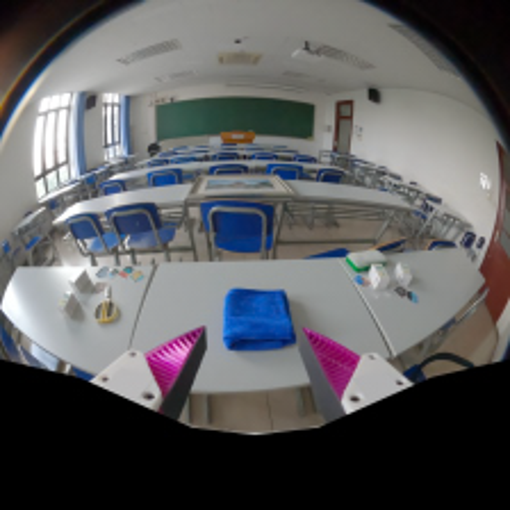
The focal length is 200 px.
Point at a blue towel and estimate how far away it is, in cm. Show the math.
Pixel: (251, 319)
Endpoints: (224, 319), (290, 319)
Size in the image = 290 - 224 = 66 px
Actual size ≈ 13.8 cm
Distance = focal length × actual size / size in the image = 200 × 13.8 / 66 = 41.8 cm
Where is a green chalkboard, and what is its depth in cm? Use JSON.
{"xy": [212, 114], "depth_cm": 535.7}
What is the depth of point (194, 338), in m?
0.127
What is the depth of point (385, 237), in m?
2.553
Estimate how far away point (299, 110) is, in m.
5.722
